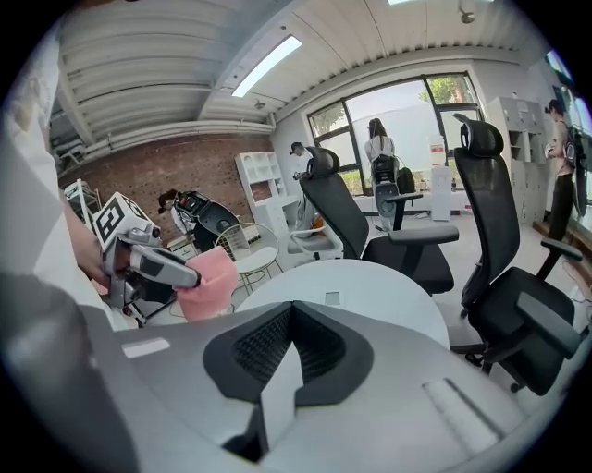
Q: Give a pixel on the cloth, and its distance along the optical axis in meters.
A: (209, 281), 0.17 metres
